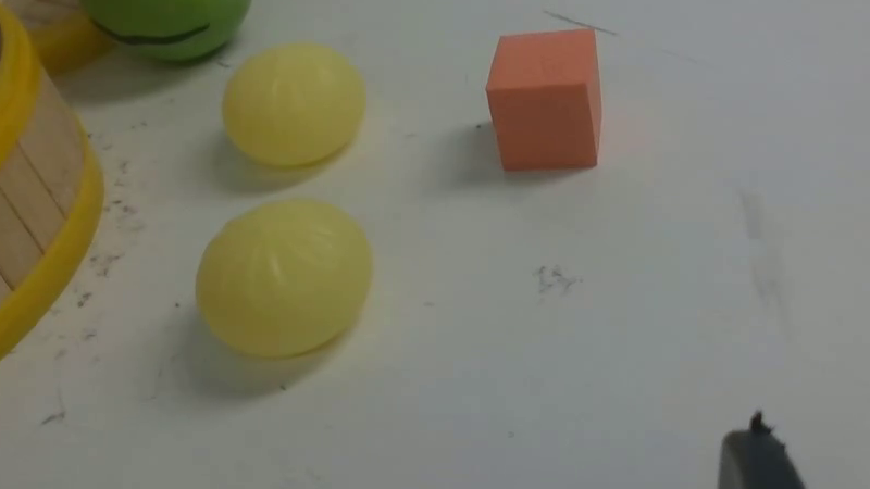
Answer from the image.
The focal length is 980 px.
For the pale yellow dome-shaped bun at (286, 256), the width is 2.1 in.
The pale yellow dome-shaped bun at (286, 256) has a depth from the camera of 11.4 in.
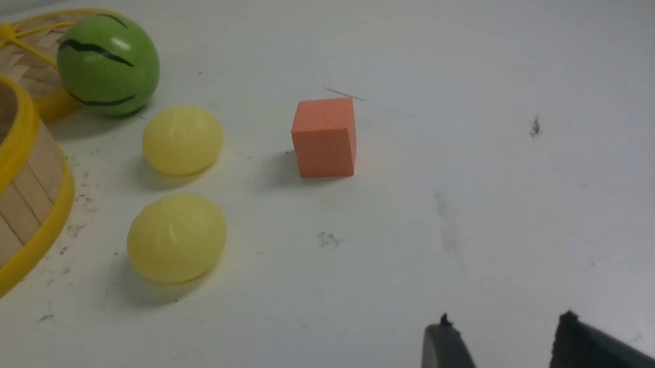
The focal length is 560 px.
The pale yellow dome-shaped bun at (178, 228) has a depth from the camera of 11.4 in.
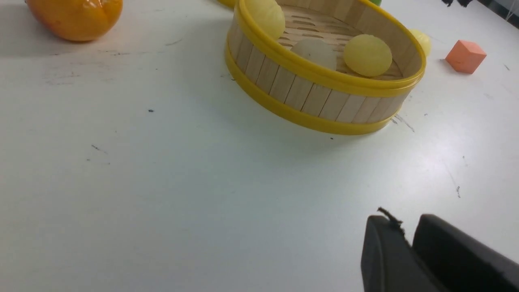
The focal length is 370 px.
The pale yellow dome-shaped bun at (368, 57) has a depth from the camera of 16.0 in.
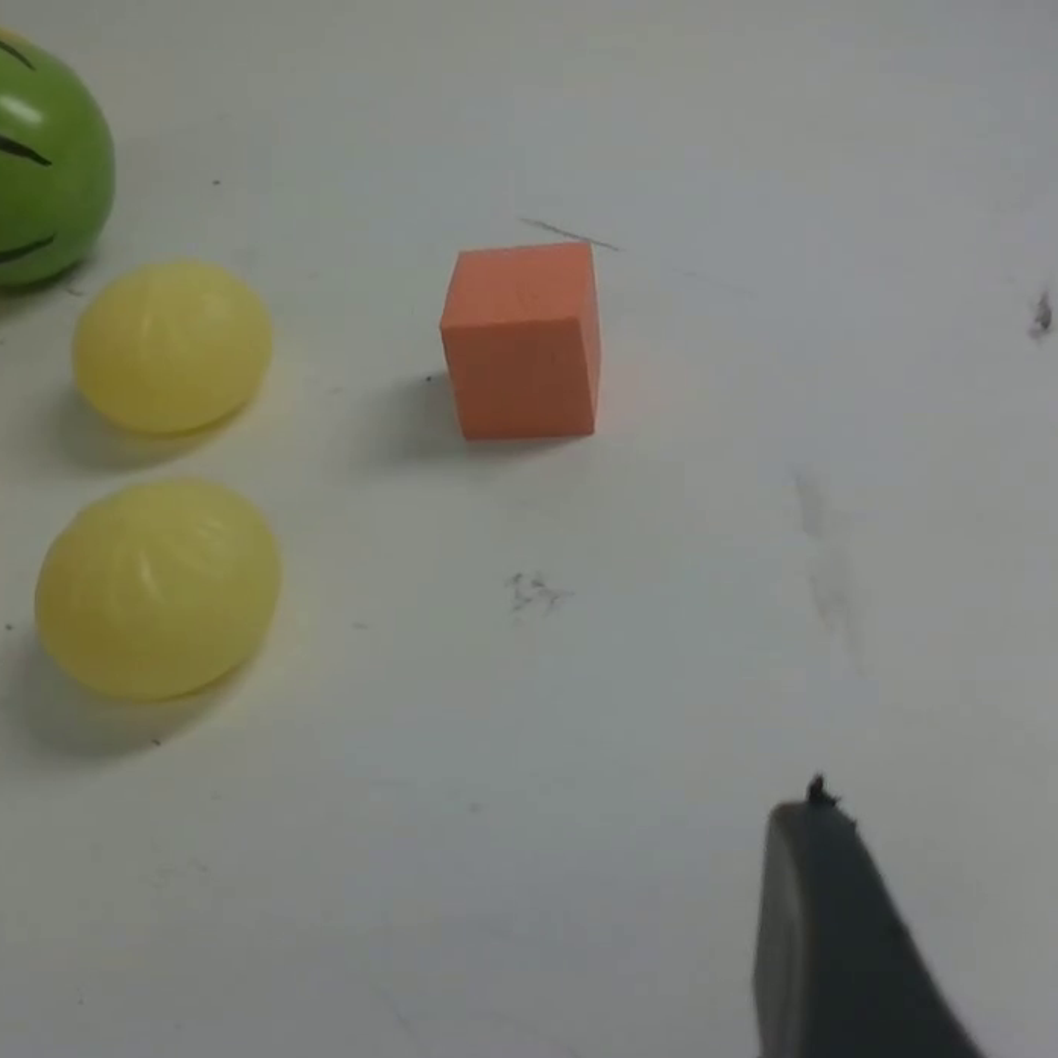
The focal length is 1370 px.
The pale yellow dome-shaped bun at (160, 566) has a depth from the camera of 11.4 in.
